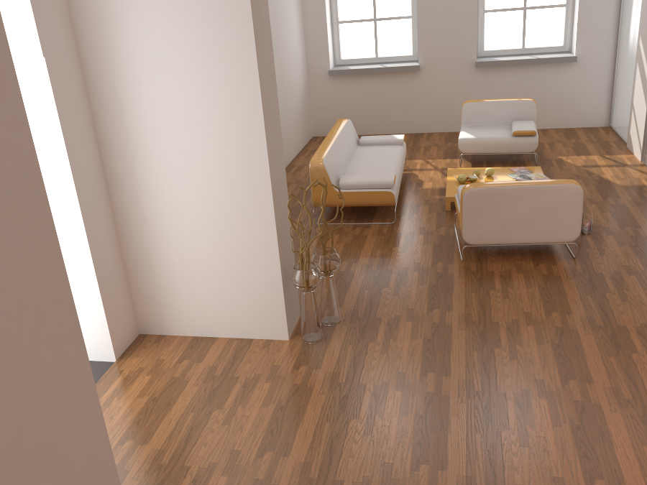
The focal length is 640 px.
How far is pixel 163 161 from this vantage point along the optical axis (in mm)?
4014

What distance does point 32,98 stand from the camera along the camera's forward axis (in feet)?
11.9

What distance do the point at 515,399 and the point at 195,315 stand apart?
217 cm

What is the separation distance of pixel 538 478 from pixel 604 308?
1.80m

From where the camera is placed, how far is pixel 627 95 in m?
8.12

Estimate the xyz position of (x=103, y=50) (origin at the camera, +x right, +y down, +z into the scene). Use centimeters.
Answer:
(-133, -115, 380)

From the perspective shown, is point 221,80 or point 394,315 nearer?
point 221,80

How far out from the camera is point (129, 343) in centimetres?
446

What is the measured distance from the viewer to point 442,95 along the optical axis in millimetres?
9322

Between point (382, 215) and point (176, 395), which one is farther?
point (382, 215)

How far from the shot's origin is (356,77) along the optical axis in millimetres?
9467

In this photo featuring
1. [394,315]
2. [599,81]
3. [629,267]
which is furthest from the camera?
[599,81]

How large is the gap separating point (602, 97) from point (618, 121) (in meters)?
0.54

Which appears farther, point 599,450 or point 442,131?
point 442,131

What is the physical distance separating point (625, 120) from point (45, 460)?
8183mm

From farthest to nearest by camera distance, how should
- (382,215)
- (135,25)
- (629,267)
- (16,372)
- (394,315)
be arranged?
(382,215)
(629,267)
(394,315)
(135,25)
(16,372)

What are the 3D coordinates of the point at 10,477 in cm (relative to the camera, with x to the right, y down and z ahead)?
(-82, 62, 165)

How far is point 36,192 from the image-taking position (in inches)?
68.8

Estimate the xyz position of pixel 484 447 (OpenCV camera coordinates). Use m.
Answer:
(0.81, 1.04, 3.25)

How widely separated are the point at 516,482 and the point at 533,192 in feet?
8.42

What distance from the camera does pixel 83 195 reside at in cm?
390

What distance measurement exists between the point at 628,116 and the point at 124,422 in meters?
7.12

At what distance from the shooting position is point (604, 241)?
5.47 m
